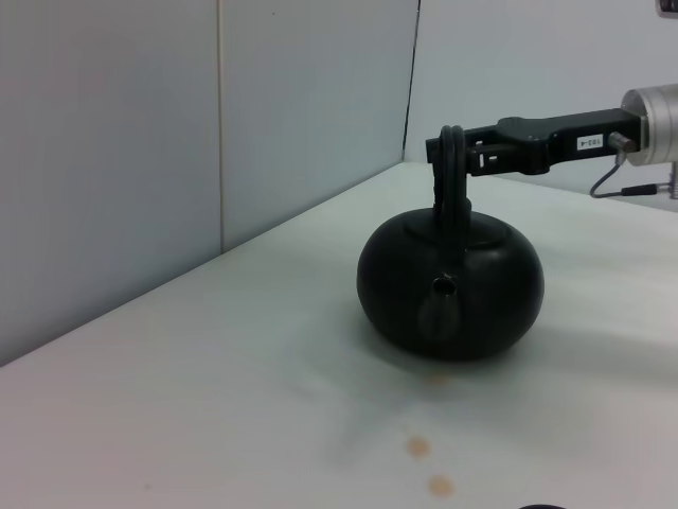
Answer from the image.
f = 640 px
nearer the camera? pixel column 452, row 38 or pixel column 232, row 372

pixel column 232, row 372

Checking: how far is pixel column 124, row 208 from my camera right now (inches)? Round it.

19 in

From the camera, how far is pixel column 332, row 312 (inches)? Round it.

20 in

